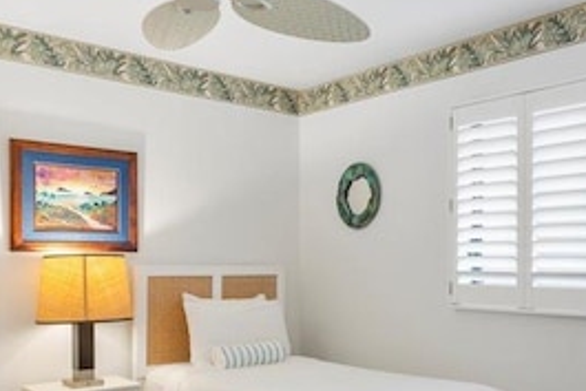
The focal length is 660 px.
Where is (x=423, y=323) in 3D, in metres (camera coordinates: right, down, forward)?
(0.80, 0.79, 3.91)

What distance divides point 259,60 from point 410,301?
1790mm

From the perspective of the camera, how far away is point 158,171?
4.35m

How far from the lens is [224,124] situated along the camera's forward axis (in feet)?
15.3

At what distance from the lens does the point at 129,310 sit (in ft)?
12.3

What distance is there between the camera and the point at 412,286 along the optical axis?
13.2 ft

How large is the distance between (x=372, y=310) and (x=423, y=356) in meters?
0.53

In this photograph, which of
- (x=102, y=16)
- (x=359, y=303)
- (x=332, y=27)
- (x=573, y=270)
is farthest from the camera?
(x=359, y=303)

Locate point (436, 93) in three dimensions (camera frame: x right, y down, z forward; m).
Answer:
(0.88, -0.60, 4.00)

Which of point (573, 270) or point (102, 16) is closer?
point (573, 270)

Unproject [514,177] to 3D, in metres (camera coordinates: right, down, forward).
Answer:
(1.19, -0.09, 3.45)

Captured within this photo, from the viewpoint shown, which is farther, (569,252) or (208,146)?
(208,146)

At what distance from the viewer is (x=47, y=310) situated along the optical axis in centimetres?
357

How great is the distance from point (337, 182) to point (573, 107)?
6.11 ft

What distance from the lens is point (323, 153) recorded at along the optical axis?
15.9ft

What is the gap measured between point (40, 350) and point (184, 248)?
1061mm

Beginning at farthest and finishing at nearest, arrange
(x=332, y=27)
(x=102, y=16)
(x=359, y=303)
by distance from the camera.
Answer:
(x=359, y=303) → (x=102, y=16) → (x=332, y=27)

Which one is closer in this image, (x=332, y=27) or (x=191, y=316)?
(x=332, y=27)

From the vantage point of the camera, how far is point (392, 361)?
13.4 ft

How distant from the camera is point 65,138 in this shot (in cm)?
403

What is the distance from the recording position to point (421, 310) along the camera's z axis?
393 centimetres

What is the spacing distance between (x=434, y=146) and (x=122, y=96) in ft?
6.31

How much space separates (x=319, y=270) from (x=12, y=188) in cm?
204
